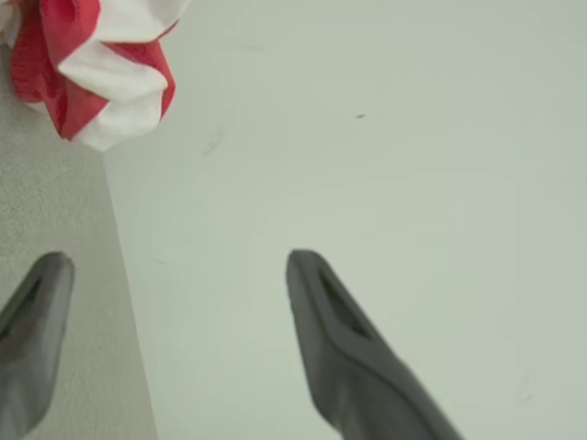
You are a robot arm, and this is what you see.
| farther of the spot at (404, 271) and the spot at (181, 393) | spot at (181, 393) |
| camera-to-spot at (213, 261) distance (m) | 0.662 |
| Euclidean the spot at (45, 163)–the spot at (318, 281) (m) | 0.191 |
